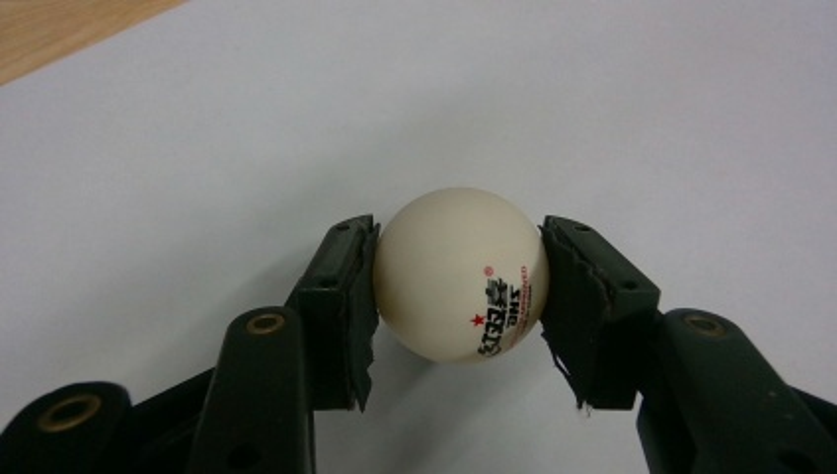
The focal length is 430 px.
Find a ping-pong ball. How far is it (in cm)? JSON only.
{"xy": [460, 253], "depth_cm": 7.1}
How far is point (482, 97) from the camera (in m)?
0.168
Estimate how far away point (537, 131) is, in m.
0.164
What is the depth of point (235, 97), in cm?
16.0
